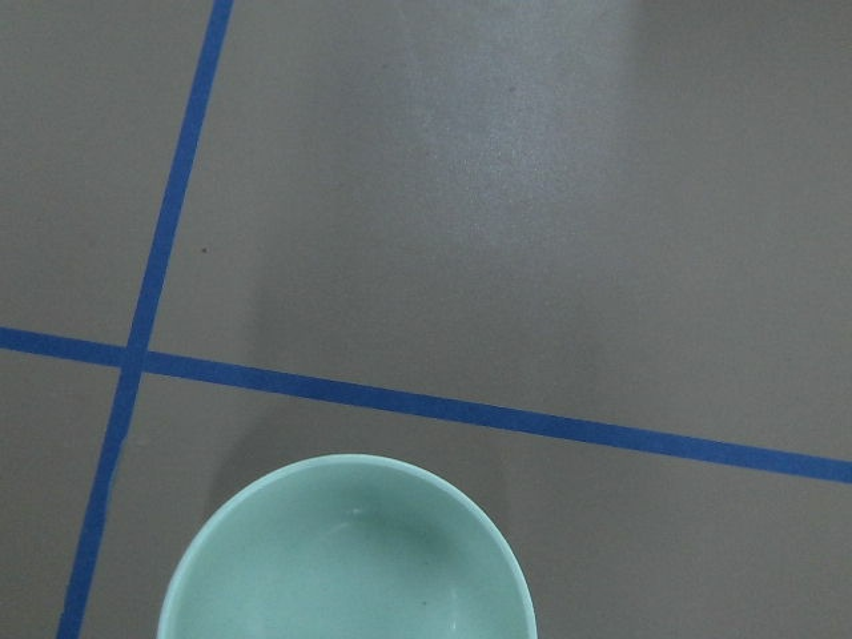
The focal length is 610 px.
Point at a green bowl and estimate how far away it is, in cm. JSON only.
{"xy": [353, 546], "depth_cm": 26.7}
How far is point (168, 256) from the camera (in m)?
0.294
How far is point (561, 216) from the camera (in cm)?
30.1
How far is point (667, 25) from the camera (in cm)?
31.9
